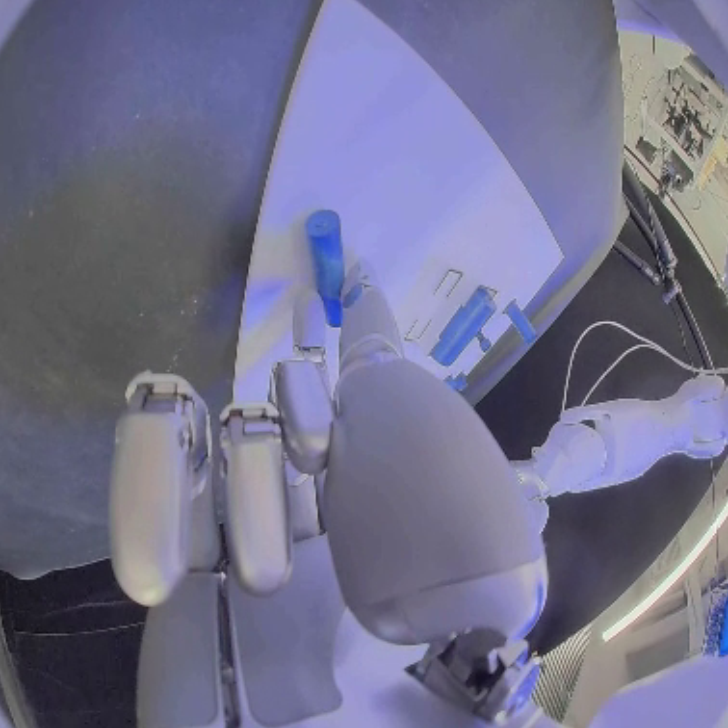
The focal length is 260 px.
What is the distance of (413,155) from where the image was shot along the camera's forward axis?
3.96 inches

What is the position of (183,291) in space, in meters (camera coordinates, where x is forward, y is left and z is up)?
(0.094, 0.076, 0.025)

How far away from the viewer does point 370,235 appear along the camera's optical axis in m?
0.12

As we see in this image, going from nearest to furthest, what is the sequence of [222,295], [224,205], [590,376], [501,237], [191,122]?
[191,122], [224,205], [222,295], [501,237], [590,376]

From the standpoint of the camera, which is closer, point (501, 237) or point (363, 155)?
point (363, 155)

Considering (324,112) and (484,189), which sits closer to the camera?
(324,112)

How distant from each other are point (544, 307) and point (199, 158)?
1.763ft

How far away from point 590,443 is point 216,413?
17.99 inches

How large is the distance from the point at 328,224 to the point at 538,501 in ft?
1.41

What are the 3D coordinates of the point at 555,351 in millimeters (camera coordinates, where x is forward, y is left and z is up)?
(624, -544, 33)

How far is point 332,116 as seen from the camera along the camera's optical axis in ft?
0.25

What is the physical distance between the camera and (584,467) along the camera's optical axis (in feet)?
0.95

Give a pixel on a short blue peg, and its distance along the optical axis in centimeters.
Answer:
(324, 262), 10.6 centimeters

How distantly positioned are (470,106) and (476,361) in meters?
0.33

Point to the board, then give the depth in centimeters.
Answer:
(390,147), 9.3 centimeters

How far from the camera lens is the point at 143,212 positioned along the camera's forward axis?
6.4 cm

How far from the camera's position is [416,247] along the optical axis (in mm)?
143

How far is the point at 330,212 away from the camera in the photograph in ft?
0.32

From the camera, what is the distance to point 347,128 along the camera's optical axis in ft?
0.26
